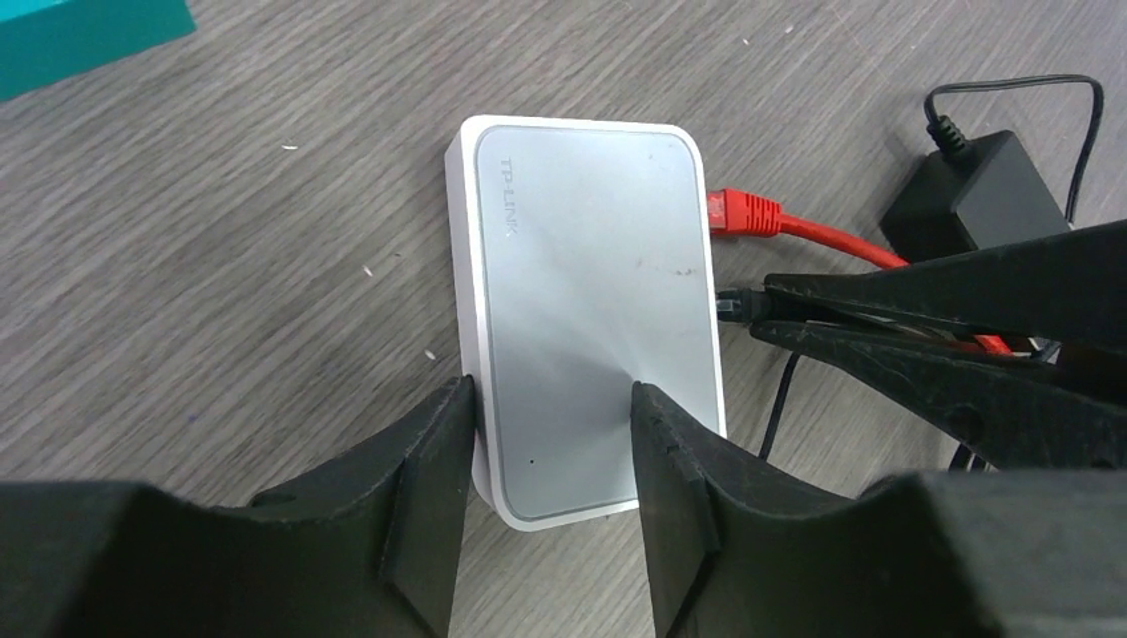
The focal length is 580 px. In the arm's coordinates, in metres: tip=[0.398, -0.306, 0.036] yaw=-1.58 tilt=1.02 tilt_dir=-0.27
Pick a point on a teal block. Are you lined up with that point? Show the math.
Teal block: pixel (64, 36)
Spot straight below the gripper: (553, 391)
Gap right in the picture ≈ -0.107 m
Gap up in the picture ≈ 0.073 m
Picture right, in the arm's axes = (cos(yaw), sin(yaw)) = (cos(-1.58), sin(-1.58)) = (-0.009, -1.000)
Picture up, in the arm's axes = (-sin(yaw), cos(yaw)) = (1.000, -0.009)
Move = gap right × picture right + gap up × picture up = -0.107 × (-0.009, -1.000) + 0.073 × (1.000, -0.009) = (0.074, 0.106) m
Target = tip + move = (0.398, -0.306) + (0.074, 0.106) = (0.472, -0.200) m
Length of the move = √(0.074² + 0.106²) = 0.129 m
Lined up (within 0.02 m)? 0.129 ≥ 0.02, so no
